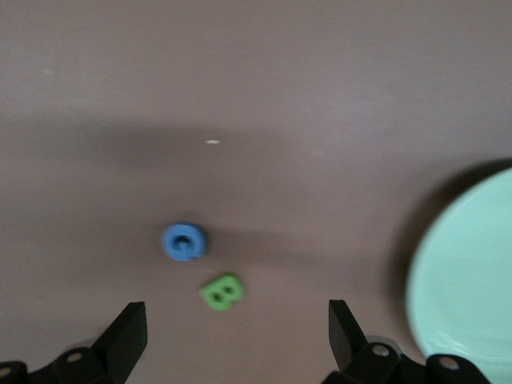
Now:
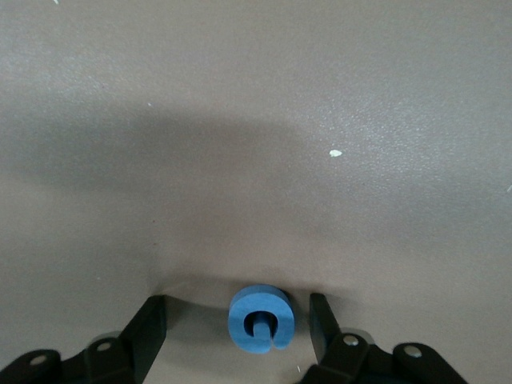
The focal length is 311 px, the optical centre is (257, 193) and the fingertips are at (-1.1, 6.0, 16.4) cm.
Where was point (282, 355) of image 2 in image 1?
[198, 262]
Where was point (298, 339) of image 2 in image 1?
[209, 254]
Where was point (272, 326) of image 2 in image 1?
[190, 245]
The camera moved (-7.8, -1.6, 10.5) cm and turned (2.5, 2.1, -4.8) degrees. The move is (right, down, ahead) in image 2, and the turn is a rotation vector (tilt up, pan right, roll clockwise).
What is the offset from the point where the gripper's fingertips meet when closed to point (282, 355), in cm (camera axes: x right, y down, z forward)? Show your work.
In image 1: (198, 262)
Lens distortion: small
Without the rotation = (198, 262) rotated by (-2.5, -2.1, 4.8) degrees = (179, 271)
Parallax in x = 179 - 282 = -103 px
Pixels from centre = 179 - 257 = -78 px
Depth = (focal length * move right - pixels from centre * move ahead) / parallax = (311 * (-7.8) - (-78) * 10.5) / (-103) = (-2425.8 - (-819)) / (-103) = -1606.8 / (-103) = 15.6 cm
Right of the camera = (x - centre x) * depth / focal length = (282 - 257) * 15.6 / 311 = 1.3 cm
Down from the camera = (y - centre y) * depth / focal length = (355 - 193) * 15.6 / 311 = 8.1 cm
From the fingertips = (right, down, depth) - fingertips = (1.3, 8.1, 15.6) - (-1.1, 6.0, 16.4) = (2.4, 2.1, -0.8) cm
Between the fingers? no
